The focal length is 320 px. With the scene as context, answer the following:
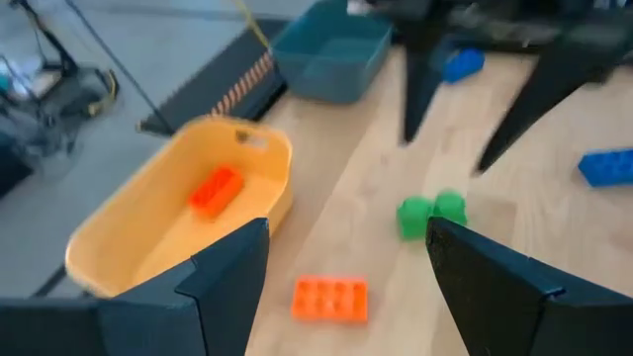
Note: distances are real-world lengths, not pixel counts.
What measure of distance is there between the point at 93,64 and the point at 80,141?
3.021 ft

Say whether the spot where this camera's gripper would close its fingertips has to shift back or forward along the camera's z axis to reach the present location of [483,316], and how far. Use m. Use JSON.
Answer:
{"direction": "back", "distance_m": 0.033}

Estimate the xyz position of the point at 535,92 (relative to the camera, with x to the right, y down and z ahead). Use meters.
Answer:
(0.110, -0.045, 0.161)

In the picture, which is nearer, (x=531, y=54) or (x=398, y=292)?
(x=398, y=292)

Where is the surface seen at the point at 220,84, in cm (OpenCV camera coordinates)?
(-66.2, -64.1, 212.6)

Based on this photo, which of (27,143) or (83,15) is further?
(83,15)

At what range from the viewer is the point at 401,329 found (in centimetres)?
26.6

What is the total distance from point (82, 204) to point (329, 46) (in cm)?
164.7

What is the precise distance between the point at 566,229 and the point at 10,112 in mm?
2999

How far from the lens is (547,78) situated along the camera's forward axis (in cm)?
15.5

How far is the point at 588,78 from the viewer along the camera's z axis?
14.9 centimetres

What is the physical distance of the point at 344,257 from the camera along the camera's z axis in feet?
1.04

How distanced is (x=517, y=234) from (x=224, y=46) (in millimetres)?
2625

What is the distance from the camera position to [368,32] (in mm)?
551

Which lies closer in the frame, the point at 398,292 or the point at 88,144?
the point at 398,292

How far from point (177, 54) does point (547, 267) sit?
291.4 centimetres

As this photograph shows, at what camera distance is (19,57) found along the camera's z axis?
8.103 feet

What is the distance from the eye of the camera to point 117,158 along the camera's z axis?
1804mm

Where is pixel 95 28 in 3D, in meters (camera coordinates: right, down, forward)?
(-2.226, -1.518, 3.145)

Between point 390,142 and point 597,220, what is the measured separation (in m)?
0.22

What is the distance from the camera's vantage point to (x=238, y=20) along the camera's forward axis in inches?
109.15

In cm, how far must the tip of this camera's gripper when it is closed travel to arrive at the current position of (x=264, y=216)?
20.0

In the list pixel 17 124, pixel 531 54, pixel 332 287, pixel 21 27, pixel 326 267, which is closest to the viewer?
pixel 332 287

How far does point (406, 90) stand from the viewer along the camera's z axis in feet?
0.67

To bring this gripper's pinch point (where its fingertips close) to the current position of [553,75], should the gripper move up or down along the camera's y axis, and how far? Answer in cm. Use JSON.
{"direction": "up", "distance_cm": 7.0}

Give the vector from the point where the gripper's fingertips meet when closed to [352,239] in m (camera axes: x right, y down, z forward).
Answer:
(0.024, 0.041, 0.219)

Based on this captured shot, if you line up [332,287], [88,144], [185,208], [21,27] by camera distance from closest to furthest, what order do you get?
[332,287] < [185,208] < [88,144] < [21,27]
